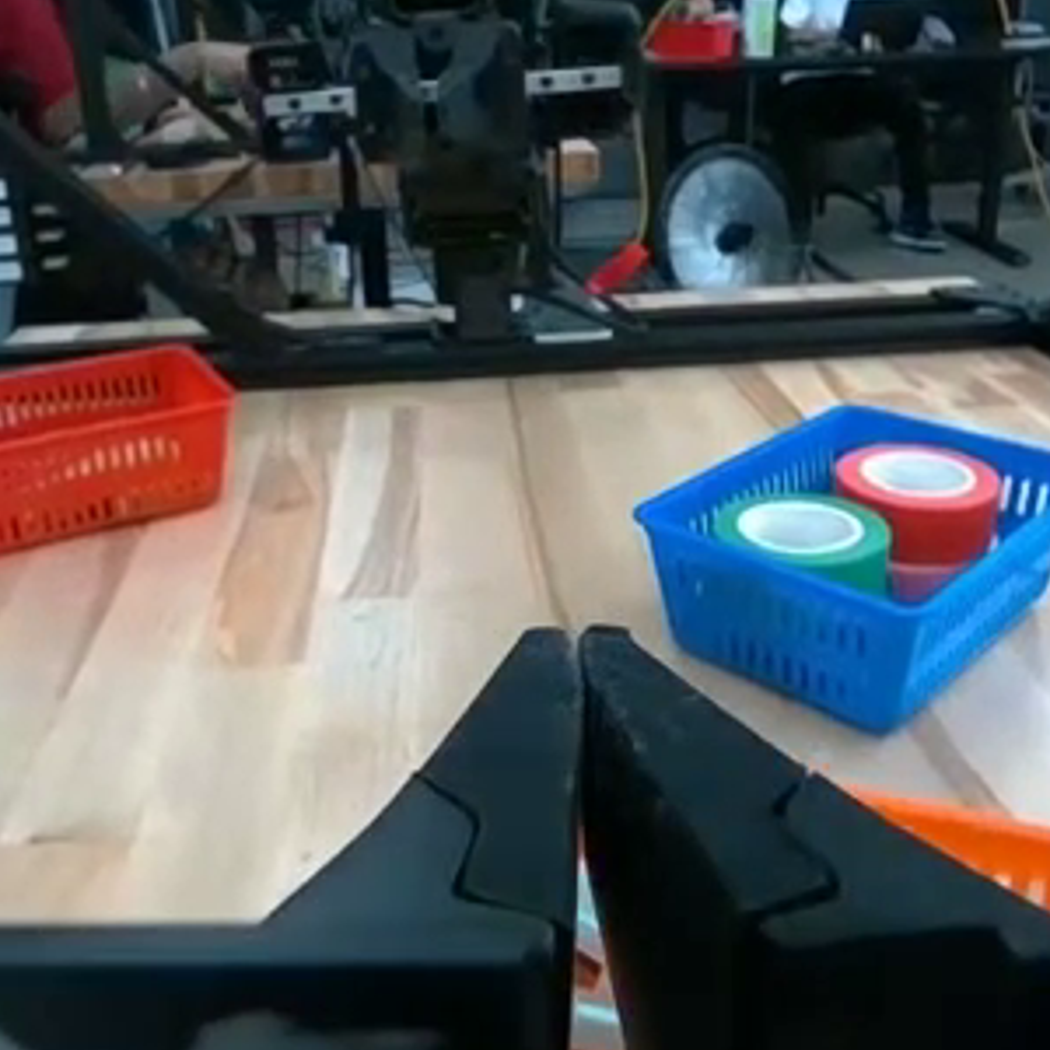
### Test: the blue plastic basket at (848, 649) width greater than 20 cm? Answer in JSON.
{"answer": false}

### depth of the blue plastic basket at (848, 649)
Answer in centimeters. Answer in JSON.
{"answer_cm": 37.0}

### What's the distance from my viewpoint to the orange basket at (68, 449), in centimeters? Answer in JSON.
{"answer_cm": 52.5}

